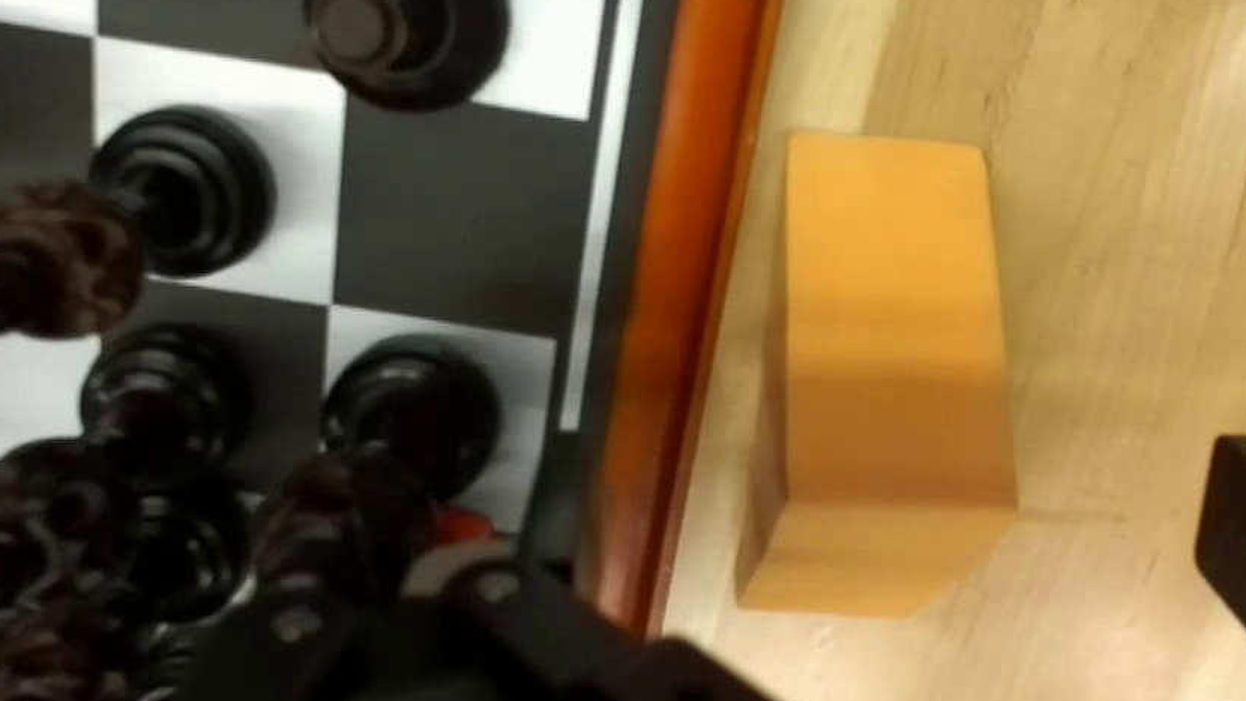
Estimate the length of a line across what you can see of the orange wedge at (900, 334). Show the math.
True span ~ 9.2 cm
Opposite edges: (866, 617), (924, 140)
Apparent span = sqrt((924 - 866)**2 + (617 - 140)**2) = 481 px
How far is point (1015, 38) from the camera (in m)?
0.203
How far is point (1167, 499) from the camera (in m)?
0.235
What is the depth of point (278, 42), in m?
0.180
